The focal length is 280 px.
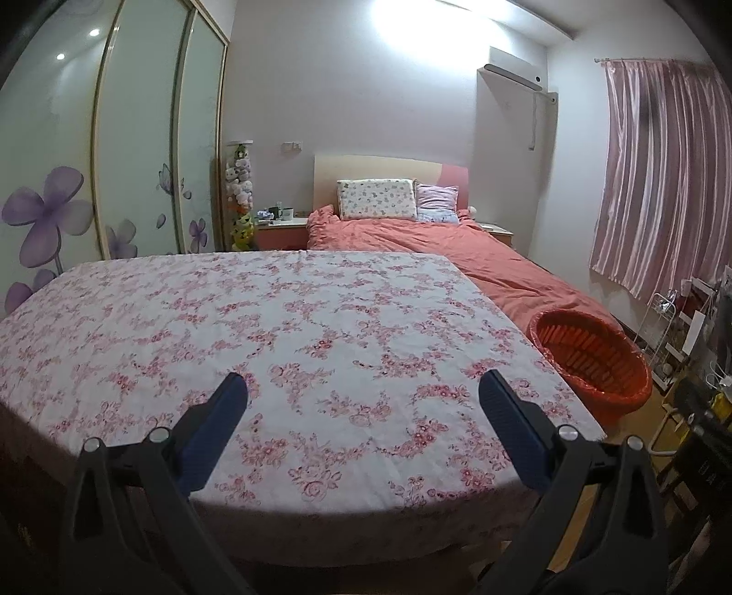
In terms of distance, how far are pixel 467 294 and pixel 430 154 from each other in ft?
7.635

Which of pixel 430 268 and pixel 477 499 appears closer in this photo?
pixel 477 499

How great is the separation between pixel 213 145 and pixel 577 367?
2.650 metres

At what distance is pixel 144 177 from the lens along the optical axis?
3.337 feet

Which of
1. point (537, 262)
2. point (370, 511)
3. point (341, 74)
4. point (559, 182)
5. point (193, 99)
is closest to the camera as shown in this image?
point (370, 511)

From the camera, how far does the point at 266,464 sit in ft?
0.591

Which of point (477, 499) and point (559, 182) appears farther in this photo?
point (559, 182)

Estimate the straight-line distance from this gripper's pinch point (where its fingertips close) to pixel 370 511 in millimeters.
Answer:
114

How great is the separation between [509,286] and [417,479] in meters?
1.246

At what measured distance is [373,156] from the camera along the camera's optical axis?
7.315ft

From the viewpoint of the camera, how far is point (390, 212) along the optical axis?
2.212 m

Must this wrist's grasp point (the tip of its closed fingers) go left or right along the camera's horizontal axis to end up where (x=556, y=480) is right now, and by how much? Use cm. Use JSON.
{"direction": "right", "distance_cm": 4.8}

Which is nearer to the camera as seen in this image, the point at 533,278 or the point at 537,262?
the point at 533,278

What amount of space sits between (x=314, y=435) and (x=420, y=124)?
2.684 meters

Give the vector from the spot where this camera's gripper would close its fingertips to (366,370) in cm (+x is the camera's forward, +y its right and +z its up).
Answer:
(16.6, 0.2, -4.1)

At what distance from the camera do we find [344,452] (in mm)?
200

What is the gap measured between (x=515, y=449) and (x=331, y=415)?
0.187 metres

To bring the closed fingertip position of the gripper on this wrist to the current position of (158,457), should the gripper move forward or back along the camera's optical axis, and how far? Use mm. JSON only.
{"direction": "back", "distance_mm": 77}

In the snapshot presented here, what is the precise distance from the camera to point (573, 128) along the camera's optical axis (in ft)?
6.471

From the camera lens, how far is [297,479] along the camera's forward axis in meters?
0.173

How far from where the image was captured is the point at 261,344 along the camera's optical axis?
32.0 cm

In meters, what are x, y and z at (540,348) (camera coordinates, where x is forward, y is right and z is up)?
(0.352, 0.257, -0.072)

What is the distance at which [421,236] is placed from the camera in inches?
74.52

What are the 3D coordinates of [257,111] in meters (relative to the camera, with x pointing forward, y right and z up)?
(1.905, -0.929, 1.612)

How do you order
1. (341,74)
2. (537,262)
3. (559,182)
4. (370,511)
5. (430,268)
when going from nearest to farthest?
(370,511) → (430,268) → (341,74) → (559,182) → (537,262)

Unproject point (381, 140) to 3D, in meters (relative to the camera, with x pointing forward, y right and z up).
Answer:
(2.222, 0.148, 1.406)

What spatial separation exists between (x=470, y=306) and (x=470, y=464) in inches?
11.71
